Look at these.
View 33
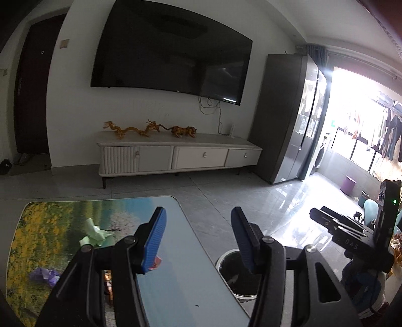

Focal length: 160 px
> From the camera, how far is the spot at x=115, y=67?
Approximately 0.91 m
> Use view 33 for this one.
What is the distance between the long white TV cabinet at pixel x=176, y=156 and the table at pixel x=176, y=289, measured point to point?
Approximately 1.18 m
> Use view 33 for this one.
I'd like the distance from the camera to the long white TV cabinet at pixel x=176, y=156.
Approximately 1.36 m
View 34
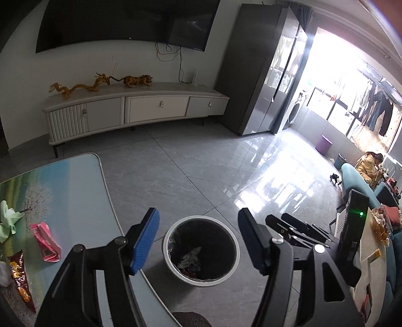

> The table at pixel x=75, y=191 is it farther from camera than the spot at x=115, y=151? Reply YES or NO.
NO
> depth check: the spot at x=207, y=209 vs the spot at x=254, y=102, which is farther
The spot at x=254, y=102
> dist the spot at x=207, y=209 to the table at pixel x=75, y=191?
Approximately 0.74 m
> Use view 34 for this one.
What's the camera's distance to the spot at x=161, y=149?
Approximately 1.20 m
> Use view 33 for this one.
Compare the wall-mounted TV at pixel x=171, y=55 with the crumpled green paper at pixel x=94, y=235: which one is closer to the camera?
The crumpled green paper
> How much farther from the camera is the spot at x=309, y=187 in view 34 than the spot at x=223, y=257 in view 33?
0.86 m
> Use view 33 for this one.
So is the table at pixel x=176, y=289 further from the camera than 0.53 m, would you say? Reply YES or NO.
NO
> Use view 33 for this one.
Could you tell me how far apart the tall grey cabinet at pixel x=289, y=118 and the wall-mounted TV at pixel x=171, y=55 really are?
Approximately 1.44 m
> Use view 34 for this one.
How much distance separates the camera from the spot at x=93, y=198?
Approximately 0.25 m
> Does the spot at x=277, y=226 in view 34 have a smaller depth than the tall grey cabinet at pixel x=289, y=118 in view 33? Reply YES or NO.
YES
